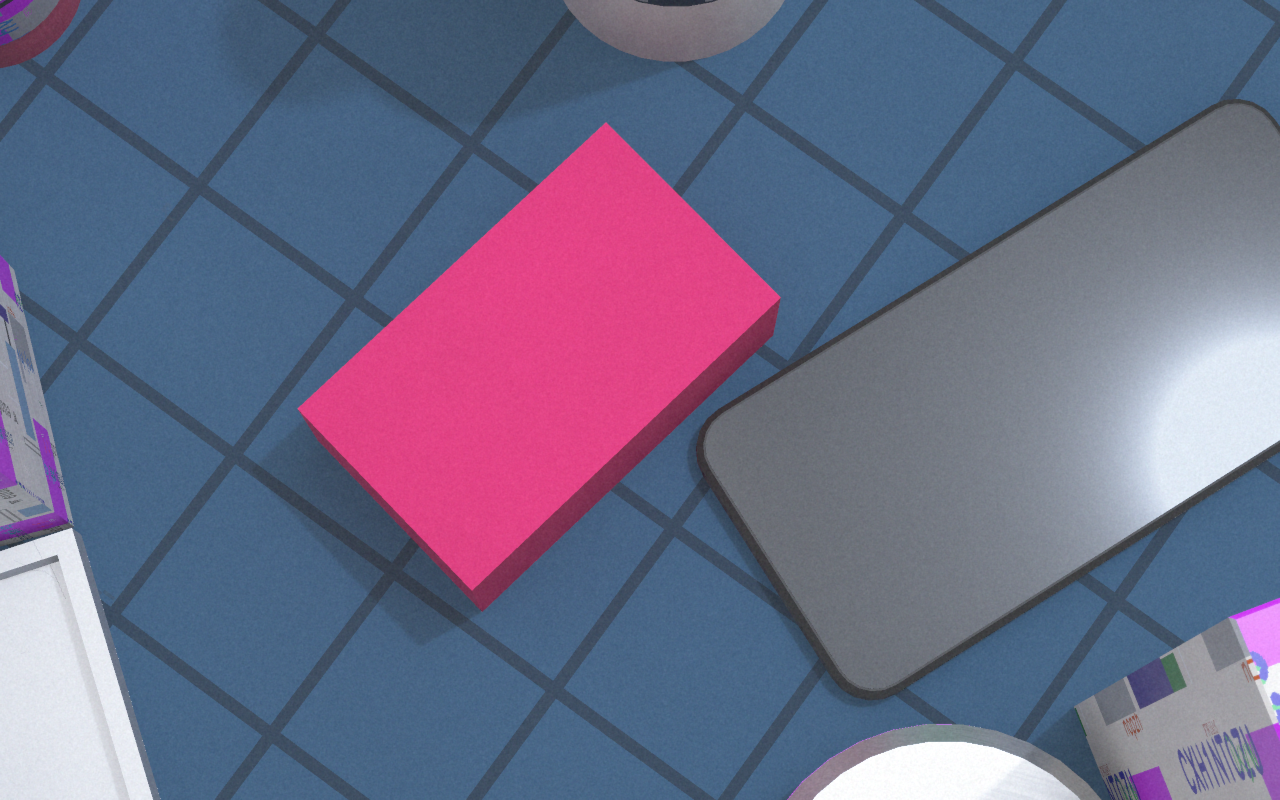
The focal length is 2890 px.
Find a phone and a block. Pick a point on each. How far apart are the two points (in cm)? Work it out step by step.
Phone: at (1019, 409), depth ≈ 64.7 cm
Block: at (543, 366), depth ≈ 61.8 cm
Difference in the image plane ≈ 10.6 cm
Depth difference = 64.7 - 61.8 = 2.9 cm
Total distance = √(difference in the image plane² + depth difference²) = √(10.6² + 2.9²) = 11.0 cm
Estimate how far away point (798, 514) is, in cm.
64.3
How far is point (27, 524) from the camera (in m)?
0.634
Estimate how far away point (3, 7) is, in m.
0.637
